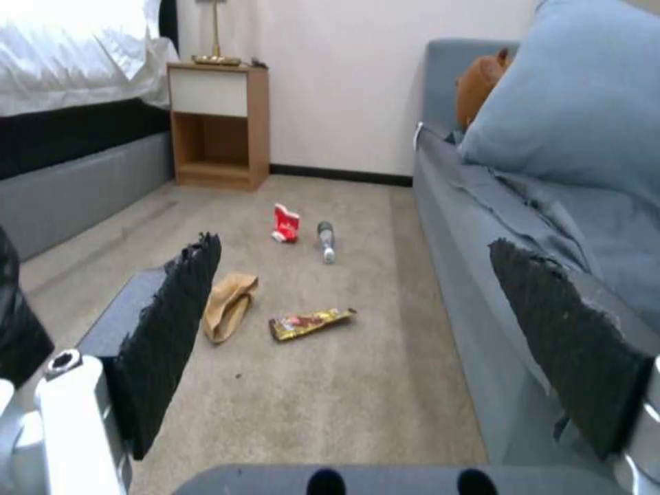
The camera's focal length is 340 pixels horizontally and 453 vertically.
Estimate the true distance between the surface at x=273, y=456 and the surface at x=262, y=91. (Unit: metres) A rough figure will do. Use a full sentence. Going straight from the surface at x=273, y=456 to the surface at x=262, y=91 covers 1.5 m.
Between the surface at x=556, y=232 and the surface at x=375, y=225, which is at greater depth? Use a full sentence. Of the two, the surface at x=556, y=232 and the surface at x=375, y=225, the farther is the surface at x=375, y=225.
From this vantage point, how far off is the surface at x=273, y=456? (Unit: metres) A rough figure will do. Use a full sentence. The camera's distance to the surface at x=273, y=456 comes out to 0.6 m.
